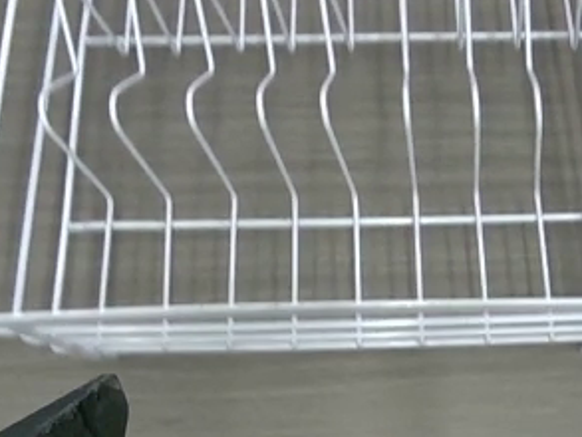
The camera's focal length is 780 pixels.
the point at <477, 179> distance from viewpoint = 41.1 cm
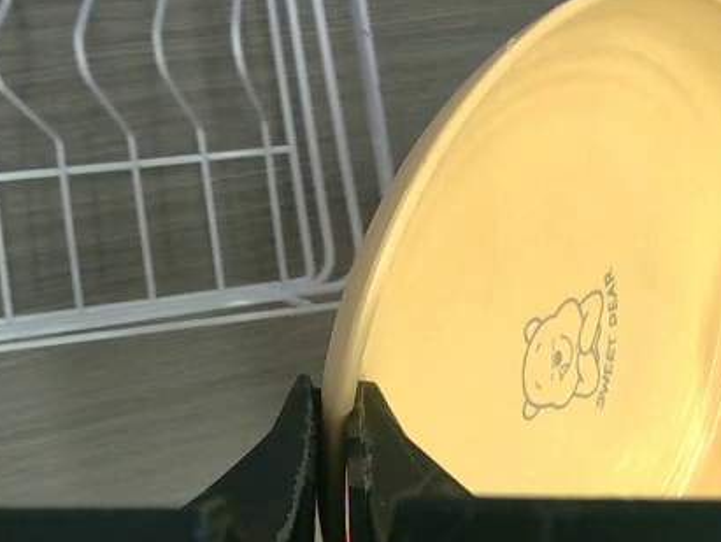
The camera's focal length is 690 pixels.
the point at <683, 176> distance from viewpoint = 20.8 cm
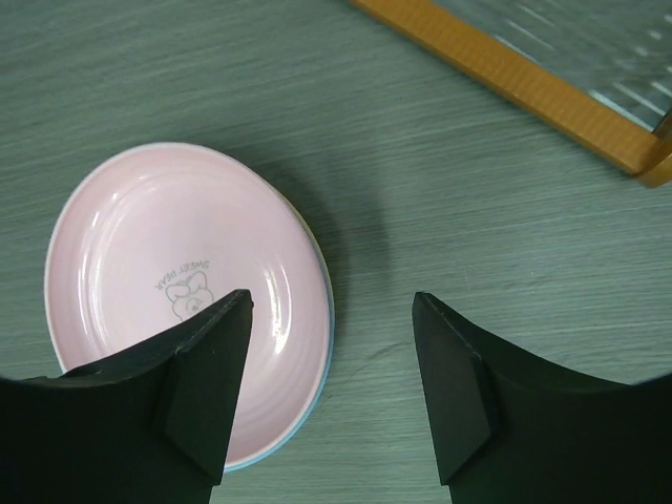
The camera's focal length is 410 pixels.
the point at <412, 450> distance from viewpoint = 27.2 cm
